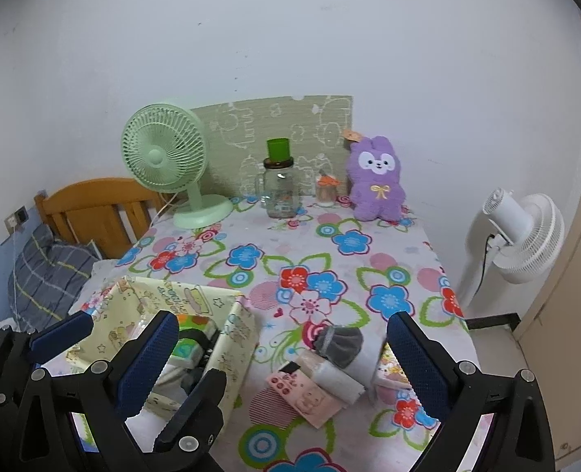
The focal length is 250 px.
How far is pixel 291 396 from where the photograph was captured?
9.74 inches

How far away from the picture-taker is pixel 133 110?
61.6 centimetres

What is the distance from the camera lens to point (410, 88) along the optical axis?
523 millimetres

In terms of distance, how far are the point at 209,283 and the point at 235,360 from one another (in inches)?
8.48

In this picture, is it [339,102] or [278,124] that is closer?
[339,102]

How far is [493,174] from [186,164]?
878 millimetres

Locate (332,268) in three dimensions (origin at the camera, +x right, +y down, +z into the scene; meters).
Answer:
(0.075, 0.059, 0.448)

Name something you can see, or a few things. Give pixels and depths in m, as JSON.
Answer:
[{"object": "white roll", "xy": [335, 379], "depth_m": 0.258}, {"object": "small jar", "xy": [327, 191], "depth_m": 0.625}, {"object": "box", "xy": [239, 338], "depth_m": 0.257}, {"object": "wooden headboard", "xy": [92, 211], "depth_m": 0.808}, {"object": "grey sock roll", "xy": [339, 344], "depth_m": 0.278}, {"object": "pink packet", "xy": [309, 399], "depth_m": 0.243}]

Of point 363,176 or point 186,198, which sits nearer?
point 363,176

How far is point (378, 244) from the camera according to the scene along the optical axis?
1.638 ft

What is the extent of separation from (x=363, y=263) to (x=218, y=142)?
0.514 m

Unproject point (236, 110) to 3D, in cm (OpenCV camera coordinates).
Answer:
(-14.3, -34.3, 61.3)

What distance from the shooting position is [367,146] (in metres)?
0.587

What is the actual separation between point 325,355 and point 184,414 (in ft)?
0.788

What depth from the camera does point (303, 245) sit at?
515 millimetres

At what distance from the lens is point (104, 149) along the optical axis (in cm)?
69.1

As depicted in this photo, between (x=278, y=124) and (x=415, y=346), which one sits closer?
(x=415, y=346)

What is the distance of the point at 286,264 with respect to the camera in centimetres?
46.6
